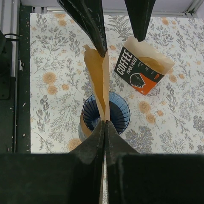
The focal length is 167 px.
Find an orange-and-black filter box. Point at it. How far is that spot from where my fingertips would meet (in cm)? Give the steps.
Where the fingertips would meet: at (104, 125), depth ~ 14.9 cm
Orange-and-black filter box: at (140, 65), depth ~ 43.4 cm
Ahead = object depth - fingertip depth = 43.4 - 14.9 = 28.5 cm
Right of the fingertips ~ 9.2 cm
Down from the fingertips ~ -11.9 cm
Distance = sqrt(ahead**2 + right**2 + down**2) = sqrt(28.5**2 + 9.2**2 + (-11.9)**2) = 32.2 cm
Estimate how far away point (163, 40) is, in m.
0.63
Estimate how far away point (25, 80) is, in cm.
49.5
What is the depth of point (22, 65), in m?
0.51
